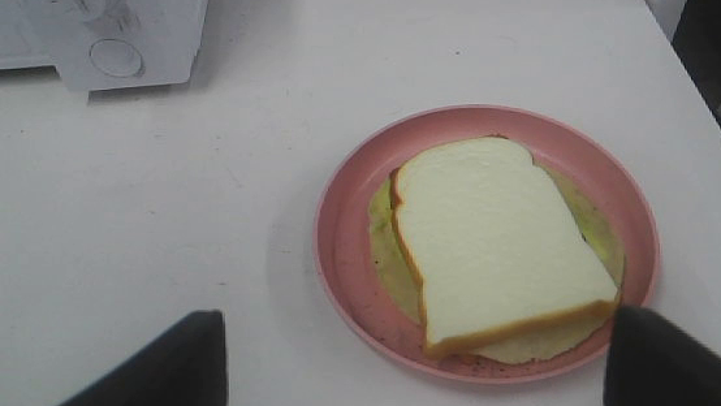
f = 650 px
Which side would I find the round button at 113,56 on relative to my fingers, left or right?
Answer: left
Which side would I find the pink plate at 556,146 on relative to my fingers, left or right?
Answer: right
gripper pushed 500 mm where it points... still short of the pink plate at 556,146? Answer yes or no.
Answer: no
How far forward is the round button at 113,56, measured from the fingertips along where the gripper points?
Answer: 0.390 m
